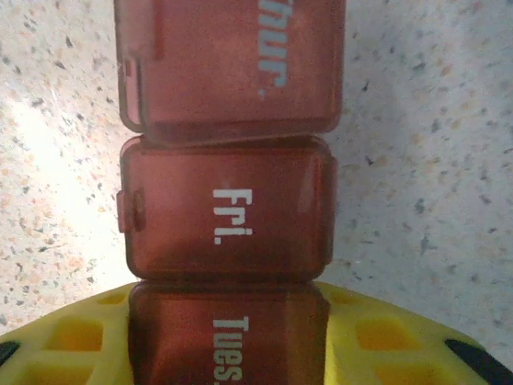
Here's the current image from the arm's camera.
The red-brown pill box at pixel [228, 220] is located 4 cm from the end effector's fingertips.
